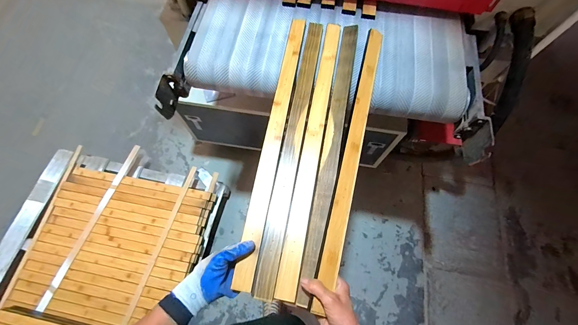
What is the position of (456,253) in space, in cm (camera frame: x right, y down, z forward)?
(91.6, 50.1, 140.1)

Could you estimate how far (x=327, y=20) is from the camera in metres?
0.760

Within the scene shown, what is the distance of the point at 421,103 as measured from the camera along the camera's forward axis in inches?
26.86

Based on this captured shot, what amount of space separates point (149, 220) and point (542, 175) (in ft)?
7.362

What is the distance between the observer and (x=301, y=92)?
635mm

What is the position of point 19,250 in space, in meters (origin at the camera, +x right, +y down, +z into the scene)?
(-1.448, 0.471, 1.370)

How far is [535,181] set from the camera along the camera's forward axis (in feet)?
5.124

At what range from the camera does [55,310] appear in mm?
1132

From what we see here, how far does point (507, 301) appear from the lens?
4.369ft

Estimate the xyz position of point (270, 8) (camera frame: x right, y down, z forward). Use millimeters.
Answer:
(-58, -472, 783)

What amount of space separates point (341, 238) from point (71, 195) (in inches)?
58.34

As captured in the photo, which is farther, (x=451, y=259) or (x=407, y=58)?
(x=451, y=259)

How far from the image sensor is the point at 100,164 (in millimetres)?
1491

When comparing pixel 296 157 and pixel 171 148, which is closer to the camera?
pixel 296 157

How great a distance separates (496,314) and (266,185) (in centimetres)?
152.1

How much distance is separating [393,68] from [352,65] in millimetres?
121

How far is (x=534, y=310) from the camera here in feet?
4.303

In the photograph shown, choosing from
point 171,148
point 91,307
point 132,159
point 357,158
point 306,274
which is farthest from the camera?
point 171,148

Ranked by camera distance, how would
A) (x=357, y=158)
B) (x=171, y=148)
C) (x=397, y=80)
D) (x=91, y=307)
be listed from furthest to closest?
(x=171, y=148), (x=91, y=307), (x=397, y=80), (x=357, y=158)

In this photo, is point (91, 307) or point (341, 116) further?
point (91, 307)

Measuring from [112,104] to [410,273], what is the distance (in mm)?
2149

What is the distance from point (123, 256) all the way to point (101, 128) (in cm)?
102.3

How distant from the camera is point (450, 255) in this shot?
1386 millimetres
